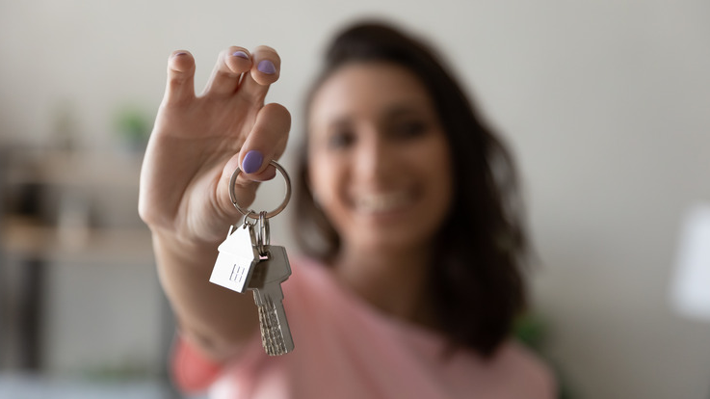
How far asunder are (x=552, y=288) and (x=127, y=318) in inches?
62.5

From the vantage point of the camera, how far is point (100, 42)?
2.27m

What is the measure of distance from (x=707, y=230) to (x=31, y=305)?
234cm

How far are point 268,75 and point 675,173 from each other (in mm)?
2031

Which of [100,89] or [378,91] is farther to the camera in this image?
[100,89]

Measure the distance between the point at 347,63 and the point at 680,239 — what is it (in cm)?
155

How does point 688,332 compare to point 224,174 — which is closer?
point 224,174

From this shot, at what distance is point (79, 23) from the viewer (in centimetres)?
224

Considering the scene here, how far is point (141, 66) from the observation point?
2.26 meters

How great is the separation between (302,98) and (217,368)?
526 mm

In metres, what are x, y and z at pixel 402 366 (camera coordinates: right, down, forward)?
(0.07, 0.24, 0.87)

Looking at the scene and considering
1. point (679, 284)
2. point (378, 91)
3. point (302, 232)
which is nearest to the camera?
point (378, 91)

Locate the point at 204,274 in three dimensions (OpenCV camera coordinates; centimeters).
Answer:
(-11, 5, 45)

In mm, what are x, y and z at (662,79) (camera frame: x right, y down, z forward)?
(992, -387, 1976)

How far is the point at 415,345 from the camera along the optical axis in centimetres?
94

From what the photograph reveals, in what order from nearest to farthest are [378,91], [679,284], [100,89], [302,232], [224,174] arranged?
[224,174], [378,91], [302,232], [679,284], [100,89]

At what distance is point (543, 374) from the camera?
1085 millimetres

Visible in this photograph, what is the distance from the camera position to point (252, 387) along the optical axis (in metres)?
0.78

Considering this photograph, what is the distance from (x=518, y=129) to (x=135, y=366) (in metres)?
1.65

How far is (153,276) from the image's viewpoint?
2363 millimetres

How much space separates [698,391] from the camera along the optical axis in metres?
2.03

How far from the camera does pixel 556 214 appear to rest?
2087 millimetres

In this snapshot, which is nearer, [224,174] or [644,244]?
[224,174]
